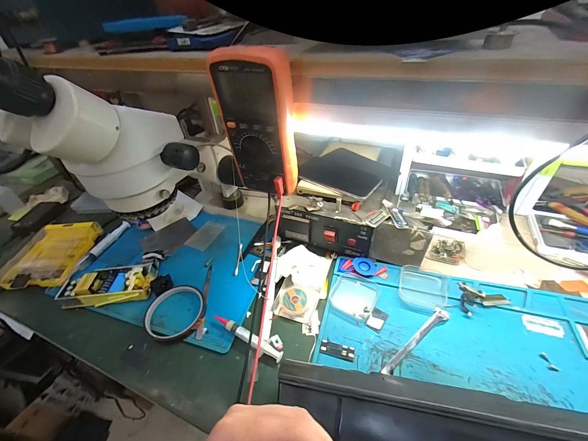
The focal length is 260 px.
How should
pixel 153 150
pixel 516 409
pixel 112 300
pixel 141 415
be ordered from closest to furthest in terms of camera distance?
pixel 516 409, pixel 153 150, pixel 112 300, pixel 141 415

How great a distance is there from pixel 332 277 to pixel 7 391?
1.17 meters

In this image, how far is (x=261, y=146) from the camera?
334 mm

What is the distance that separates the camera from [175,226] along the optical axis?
55.2 cm

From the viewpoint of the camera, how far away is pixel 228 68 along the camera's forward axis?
276 millimetres

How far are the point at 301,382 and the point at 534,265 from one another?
0.42 m

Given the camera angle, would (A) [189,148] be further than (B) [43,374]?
No

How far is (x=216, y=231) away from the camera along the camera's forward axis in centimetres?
51.9

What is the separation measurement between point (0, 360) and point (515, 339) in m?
1.48

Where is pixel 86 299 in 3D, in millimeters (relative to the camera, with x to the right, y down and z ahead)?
(-323, 123, 408)

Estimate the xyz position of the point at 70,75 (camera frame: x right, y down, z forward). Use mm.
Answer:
(-409, -266, 480)

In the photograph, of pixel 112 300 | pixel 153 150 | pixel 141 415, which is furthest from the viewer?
pixel 141 415

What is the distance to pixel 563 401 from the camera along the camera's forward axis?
0.28 meters

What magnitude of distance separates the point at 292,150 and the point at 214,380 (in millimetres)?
302

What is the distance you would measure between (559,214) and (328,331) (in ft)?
1.56

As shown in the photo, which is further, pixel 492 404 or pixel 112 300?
pixel 112 300

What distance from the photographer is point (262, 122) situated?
303 millimetres

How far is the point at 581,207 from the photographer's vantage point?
46.8 cm

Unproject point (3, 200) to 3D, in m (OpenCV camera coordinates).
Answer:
(-0.657, -0.045, 0.594)

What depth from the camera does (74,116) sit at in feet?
0.74

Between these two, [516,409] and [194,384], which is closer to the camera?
[516,409]

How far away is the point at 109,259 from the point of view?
49.3 cm

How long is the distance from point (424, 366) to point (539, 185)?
15.08 inches
